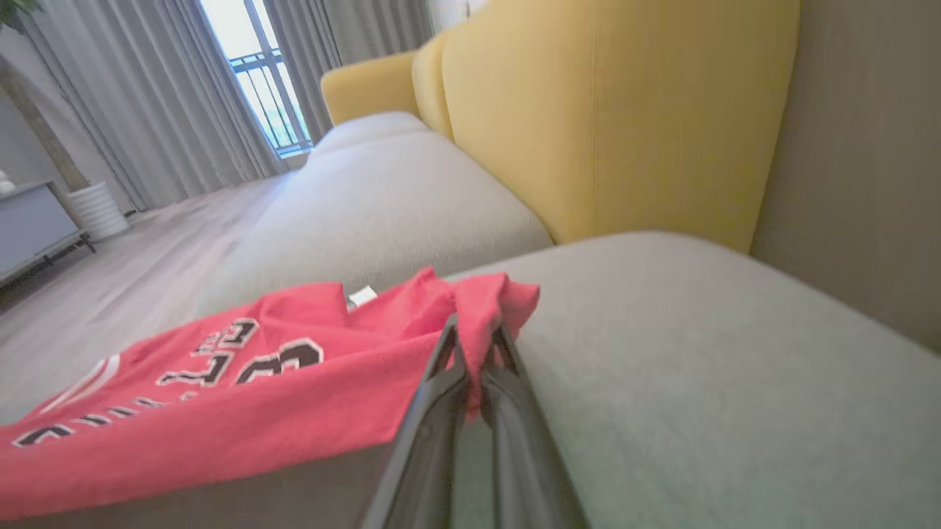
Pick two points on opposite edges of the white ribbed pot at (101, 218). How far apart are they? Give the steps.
True size ≈ 33.5 cm
Opposite edges: (86, 188), (110, 235)
Size in pixels = √((110 - 86)² + (235 - 188)²) = 53 px
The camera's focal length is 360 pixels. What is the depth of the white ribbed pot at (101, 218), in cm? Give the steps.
Distance from the camera = focal length × true size / size in pixels = 360 × 33.5 / 53 = 227.5 cm
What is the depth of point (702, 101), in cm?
42.8
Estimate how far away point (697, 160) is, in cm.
46.7
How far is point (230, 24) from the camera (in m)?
2.794
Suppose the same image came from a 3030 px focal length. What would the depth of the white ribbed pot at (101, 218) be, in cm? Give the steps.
Distance from the camera = focal length × true size / size in pixels = 3030 × 33.5 / 53 = 1915.2 cm
